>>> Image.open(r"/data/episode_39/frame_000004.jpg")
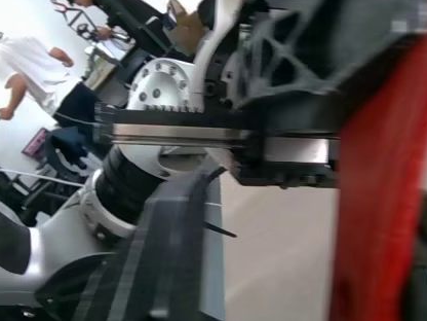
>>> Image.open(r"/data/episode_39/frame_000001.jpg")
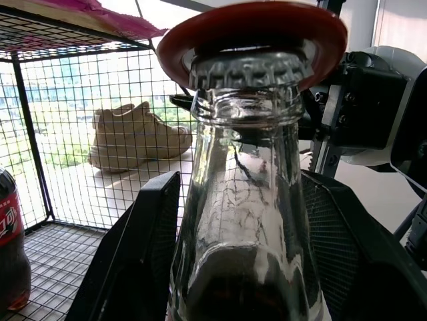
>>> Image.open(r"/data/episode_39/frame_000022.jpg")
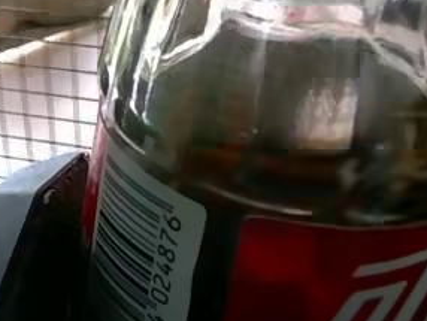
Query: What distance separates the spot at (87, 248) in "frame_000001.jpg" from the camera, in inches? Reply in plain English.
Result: From where the picture was taken, the spot at (87, 248) in "frame_000001.jpg" is about 11.1 in away.
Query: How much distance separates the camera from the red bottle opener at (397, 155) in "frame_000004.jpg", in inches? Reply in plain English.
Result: The camera sees the red bottle opener at (397, 155) in "frame_000004.jpg" at a depth of 2.2 in.
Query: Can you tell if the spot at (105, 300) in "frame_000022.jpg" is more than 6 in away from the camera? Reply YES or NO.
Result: NO
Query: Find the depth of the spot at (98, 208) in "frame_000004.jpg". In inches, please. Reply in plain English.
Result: The camera sees the spot at (98, 208) in "frame_000004.jpg" at a depth of 11.4 in.
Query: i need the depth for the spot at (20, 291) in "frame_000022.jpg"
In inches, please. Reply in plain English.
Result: The spot at (20, 291) in "frame_000022.jpg" appears at a camera distance of 2.6 in.
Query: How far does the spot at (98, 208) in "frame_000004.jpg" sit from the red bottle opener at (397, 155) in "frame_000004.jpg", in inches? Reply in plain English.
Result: distance from the red bottle opener at (397, 155) in "frame_000004.jpg" to the spot at (98, 208) in "frame_000004.jpg" is roughly 10.2 in
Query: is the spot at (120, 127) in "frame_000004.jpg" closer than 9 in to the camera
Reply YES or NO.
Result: YES
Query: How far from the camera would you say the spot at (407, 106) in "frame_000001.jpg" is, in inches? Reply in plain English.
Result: The spot at (407, 106) in "frame_000001.jpg" lies at roughly 4.8 in from the camera.
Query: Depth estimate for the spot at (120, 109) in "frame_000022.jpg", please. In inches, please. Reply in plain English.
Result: The photo places the spot at (120, 109) in "frame_000022.jpg" at a depth of 2.5 in.
